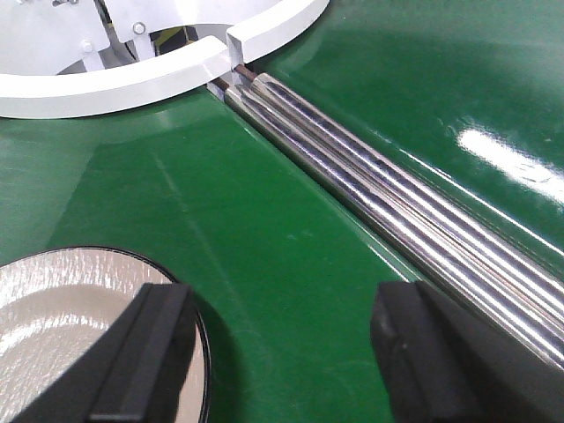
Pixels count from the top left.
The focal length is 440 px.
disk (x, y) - (61,325)
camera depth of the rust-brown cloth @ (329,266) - Rust-brown cloth not found
